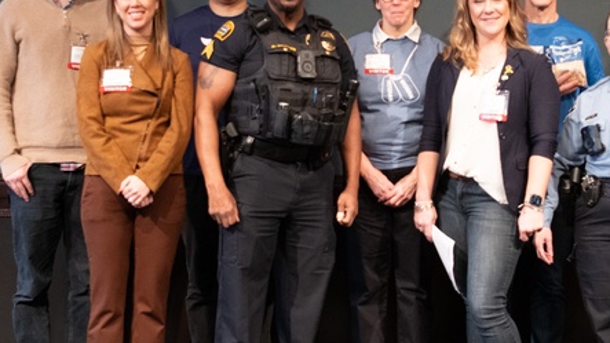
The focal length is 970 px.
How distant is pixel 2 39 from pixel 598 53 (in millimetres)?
2361

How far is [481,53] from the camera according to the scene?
3.41 m

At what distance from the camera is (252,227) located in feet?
11.0

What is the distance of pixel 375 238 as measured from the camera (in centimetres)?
361

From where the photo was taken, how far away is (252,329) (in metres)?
3.45

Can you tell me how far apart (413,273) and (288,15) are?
1056 millimetres

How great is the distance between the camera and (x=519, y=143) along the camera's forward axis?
10.8 ft

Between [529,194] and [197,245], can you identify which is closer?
[529,194]

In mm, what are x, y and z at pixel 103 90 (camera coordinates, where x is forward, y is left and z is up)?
(3363, 689, 281)

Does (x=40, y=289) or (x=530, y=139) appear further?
(x=40, y=289)

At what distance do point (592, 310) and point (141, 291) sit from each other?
1550mm

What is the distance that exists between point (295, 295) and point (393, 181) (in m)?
0.55

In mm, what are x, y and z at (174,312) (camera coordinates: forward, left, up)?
(4400, 576, -618)

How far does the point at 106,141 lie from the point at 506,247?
142cm

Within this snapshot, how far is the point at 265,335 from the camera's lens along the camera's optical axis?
14.2 ft

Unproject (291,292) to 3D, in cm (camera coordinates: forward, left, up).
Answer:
(348, 5, -43)

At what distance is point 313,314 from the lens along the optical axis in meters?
3.48

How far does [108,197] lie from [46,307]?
2.80 ft

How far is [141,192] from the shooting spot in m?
3.31

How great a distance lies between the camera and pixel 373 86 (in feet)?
11.7
